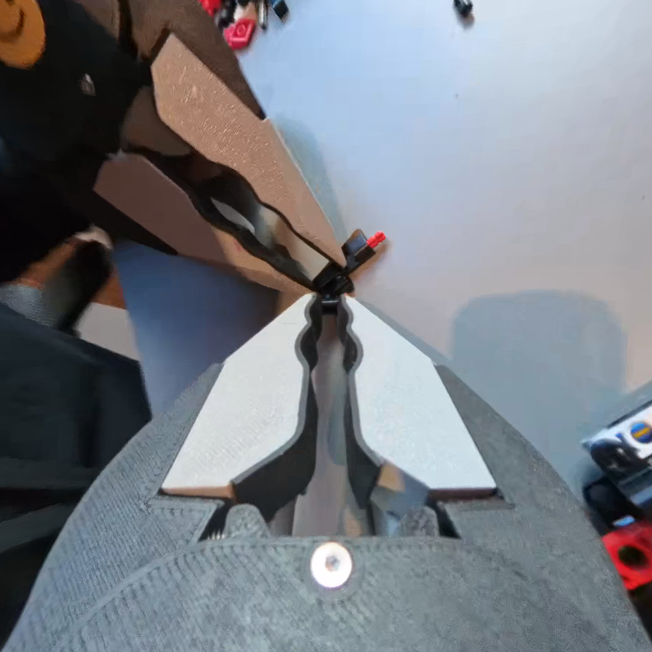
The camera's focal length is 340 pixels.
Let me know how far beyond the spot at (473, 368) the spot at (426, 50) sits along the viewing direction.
4.2 cm
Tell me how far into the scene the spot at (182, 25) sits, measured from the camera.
12.0 cm
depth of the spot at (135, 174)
13.8 cm
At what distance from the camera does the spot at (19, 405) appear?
20.6 cm
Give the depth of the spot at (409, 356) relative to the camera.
9.9 cm
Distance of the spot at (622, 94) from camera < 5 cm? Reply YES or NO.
NO
